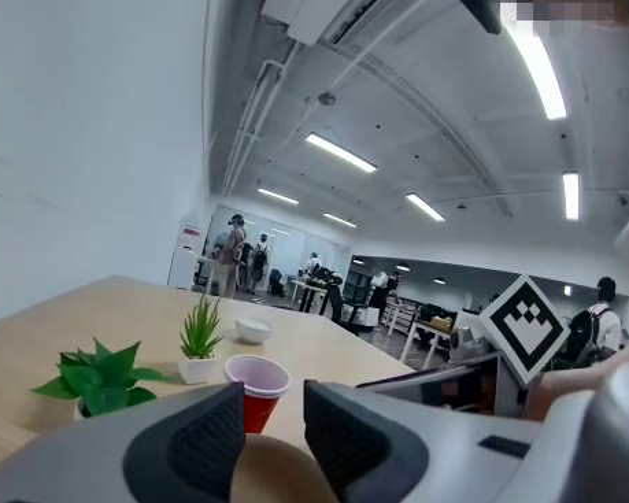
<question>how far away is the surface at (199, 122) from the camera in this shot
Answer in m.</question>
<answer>1.651 meters.</answer>
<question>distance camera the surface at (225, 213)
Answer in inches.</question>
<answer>189.1 inches.</answer>
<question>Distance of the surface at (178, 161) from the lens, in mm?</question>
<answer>1399 millimeters.</answer>
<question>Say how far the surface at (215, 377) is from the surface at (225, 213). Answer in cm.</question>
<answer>510.5 centimeters.</answer>
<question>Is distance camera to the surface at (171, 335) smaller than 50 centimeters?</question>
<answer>Yes.</answer>
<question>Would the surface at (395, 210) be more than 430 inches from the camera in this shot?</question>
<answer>No.</answer>
